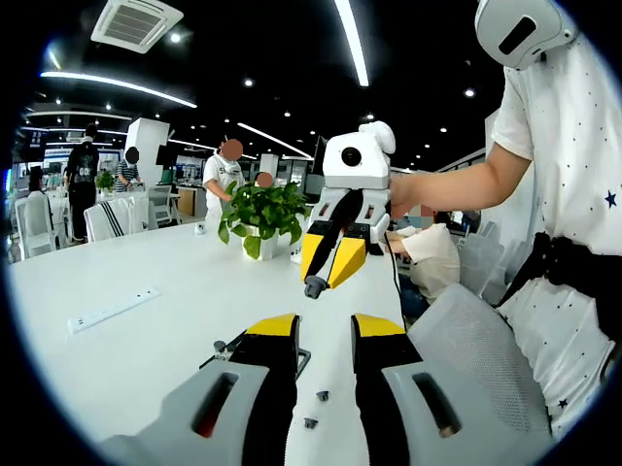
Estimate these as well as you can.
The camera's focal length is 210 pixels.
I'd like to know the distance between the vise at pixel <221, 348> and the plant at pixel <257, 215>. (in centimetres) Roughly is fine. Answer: ~51 centimetres
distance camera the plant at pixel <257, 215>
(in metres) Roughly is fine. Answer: Roughly 0.68 metres from the viewpoint.
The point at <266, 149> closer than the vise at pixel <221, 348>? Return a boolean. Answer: False
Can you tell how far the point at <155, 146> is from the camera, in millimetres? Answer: 3645 millimetres, roughly.
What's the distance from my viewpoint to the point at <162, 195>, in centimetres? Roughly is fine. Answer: About 234 centimetres.
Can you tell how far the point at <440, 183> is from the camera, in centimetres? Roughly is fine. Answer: About 28 centimetres from the camera.
